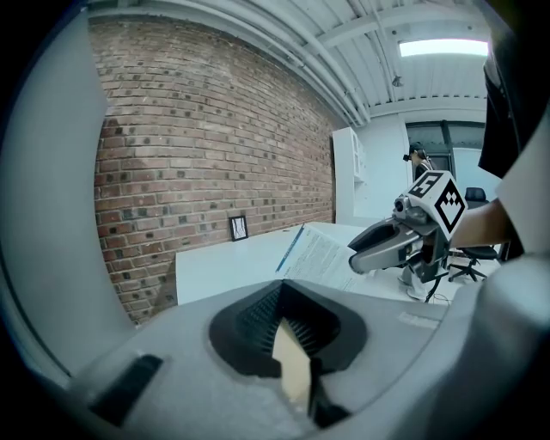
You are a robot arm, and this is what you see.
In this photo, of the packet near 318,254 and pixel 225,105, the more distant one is pixel 225,105.
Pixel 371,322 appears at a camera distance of 4 centimetres.
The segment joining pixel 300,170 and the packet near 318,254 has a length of 117 centimetres.
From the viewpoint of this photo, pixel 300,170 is 121 centimetres away.
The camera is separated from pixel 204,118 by 59 centimetres.
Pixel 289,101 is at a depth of 103 centimetres.
